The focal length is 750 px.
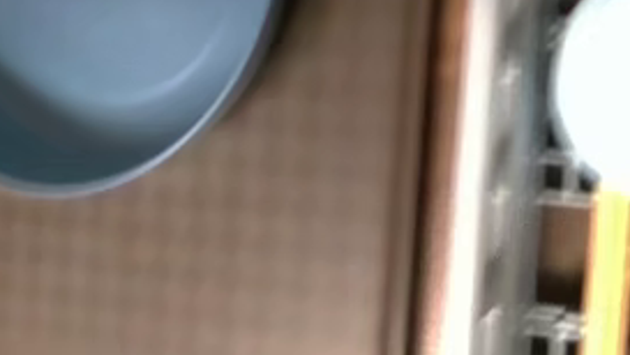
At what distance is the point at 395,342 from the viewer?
1.031ft

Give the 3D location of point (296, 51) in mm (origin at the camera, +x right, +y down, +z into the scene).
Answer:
(-7, -56, 333)

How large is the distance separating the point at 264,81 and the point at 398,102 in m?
0.06

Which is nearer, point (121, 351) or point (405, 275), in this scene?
point (405, 275)

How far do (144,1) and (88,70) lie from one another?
0.143ft

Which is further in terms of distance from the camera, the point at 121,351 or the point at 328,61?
the point at 121,351

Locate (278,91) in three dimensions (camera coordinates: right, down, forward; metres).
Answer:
(-0.015, -0.039, 0.337)

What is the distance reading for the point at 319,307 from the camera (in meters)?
0.33

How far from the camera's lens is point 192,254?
0.35 m

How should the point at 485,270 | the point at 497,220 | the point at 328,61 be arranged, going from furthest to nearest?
the point at 328,61, the point at 497,220, the point at 485,270

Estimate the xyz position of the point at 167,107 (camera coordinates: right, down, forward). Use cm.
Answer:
(-6.6, -3.2, 35.3)

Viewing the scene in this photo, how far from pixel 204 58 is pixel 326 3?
2.44 inches

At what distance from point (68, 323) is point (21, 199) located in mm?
66

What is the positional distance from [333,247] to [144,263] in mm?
95

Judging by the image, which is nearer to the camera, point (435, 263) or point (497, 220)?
point (497, 220)

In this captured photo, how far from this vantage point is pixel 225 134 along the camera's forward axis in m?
0.35

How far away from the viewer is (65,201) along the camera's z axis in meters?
0.38

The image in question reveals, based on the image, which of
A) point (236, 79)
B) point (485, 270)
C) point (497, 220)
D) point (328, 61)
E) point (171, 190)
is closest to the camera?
point (485, 270)

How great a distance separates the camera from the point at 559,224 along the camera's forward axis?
0.29 metres

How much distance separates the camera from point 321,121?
329 mm

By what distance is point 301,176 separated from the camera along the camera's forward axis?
333mm

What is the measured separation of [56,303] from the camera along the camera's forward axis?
38.4cm

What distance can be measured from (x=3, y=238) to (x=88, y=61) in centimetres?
10.1
